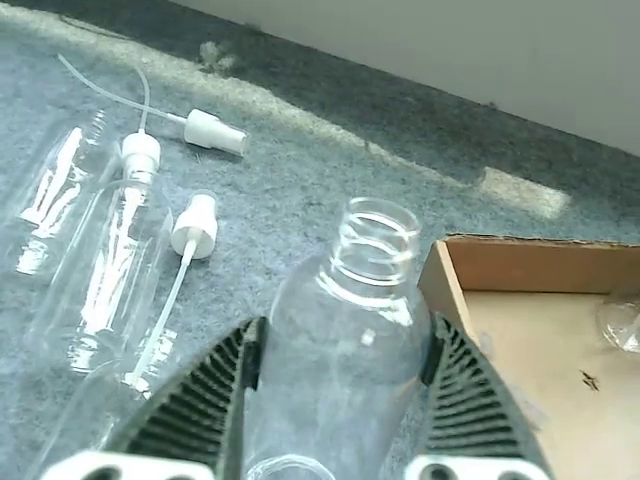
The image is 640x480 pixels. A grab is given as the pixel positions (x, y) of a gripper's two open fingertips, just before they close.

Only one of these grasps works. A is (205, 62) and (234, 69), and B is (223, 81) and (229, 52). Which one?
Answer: B

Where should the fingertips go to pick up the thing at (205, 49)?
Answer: [[183, 59], [256, 72]]

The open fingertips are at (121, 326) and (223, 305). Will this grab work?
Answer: Yes

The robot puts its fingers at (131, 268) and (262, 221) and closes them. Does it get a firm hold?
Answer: Yes

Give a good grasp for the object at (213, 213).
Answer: [[135, 260], [255, 236]]

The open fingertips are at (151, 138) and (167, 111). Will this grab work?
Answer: Yes

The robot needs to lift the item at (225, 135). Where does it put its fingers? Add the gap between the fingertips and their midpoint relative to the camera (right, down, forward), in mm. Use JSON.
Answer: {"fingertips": [[155, 144], [176, 109]], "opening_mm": 45, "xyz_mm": [-115, -80, 316]}

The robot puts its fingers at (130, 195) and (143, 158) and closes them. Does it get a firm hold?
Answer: No

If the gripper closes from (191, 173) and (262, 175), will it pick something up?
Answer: No

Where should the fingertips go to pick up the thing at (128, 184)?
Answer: [[102, 174], [178, 177]]

